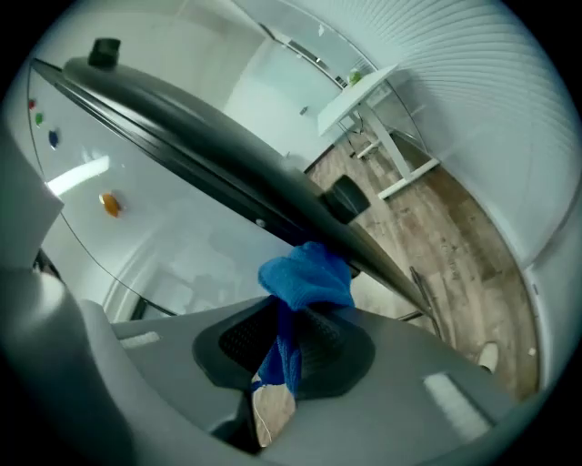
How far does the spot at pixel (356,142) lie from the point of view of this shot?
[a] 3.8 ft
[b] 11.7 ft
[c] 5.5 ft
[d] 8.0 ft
c
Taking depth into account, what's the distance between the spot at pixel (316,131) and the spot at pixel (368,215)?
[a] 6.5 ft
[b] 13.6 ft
a
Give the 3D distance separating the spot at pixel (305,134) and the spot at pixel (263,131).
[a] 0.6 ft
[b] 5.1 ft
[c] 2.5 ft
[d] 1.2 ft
c
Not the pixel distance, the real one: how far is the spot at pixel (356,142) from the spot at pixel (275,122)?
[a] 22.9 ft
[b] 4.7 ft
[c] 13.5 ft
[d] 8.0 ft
b
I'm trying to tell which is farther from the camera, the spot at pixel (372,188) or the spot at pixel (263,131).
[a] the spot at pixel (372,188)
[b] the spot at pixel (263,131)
b
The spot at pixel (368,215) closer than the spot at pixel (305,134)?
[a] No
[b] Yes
b
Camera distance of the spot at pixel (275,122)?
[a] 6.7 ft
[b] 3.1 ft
a
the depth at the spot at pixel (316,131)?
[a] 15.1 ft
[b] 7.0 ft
b
